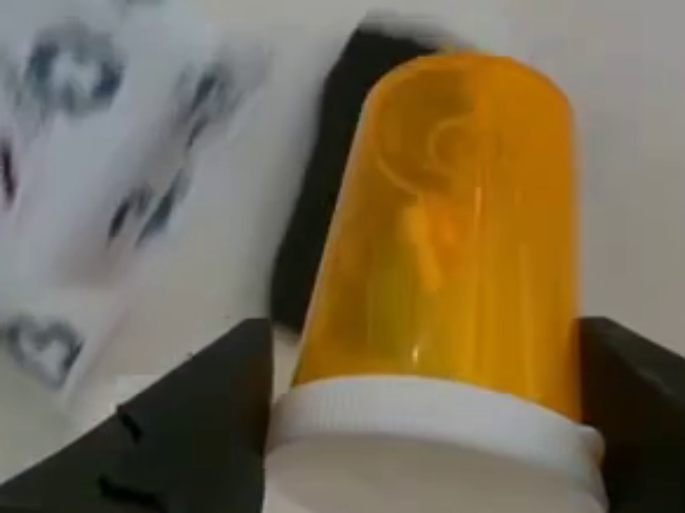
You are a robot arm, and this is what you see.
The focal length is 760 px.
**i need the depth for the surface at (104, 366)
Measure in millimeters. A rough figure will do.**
Roughly 221 millimeters

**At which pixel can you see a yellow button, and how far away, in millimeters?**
Yellow button not found

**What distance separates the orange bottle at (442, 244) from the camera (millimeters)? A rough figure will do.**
Roughly 92 millimeters

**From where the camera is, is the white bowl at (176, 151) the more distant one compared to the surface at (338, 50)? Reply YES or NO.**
No white bowl in this image

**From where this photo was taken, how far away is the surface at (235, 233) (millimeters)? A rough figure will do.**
Roughly 237 millimeters

